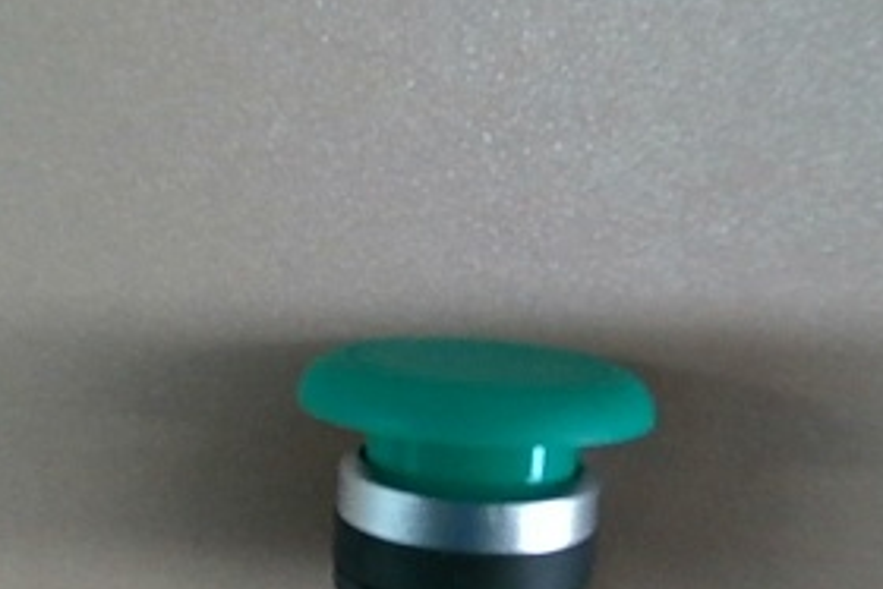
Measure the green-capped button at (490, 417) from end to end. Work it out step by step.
True size: about 3.7 cm
Edge pixels: (316, 417), (654, 417)
Size in pixels = 654 - 316 = 338 px
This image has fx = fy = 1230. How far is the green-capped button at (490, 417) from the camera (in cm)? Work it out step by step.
Depth = focal length * true size / size in pixels = 1230 * 3.7 / 338 = 13.5 cm
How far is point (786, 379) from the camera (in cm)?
14.9
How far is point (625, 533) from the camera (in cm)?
15.4
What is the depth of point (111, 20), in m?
0.152
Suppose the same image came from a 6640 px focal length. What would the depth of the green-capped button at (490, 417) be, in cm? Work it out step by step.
Depth = focal length * true size / size in pixels = 6640 * 3.7 / 338 = 72.7 cm
